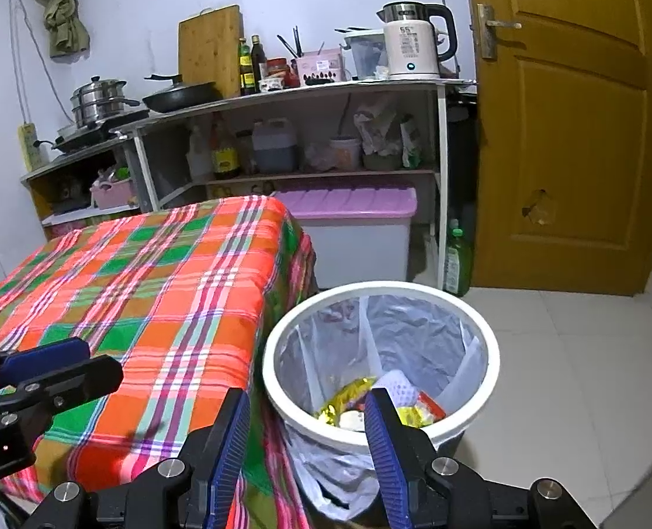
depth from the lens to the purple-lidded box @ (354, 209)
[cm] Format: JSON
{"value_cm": 114.1}
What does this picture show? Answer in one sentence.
A robot's black grippers are in front of a lined trash bin and a surface covered with a plaid cloth, with kitchen shelves holding cookware and a brown door behind them.
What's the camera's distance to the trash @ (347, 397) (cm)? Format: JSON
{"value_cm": 44.9}
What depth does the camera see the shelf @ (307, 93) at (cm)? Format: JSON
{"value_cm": 99.4}
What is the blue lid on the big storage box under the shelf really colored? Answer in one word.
Purple
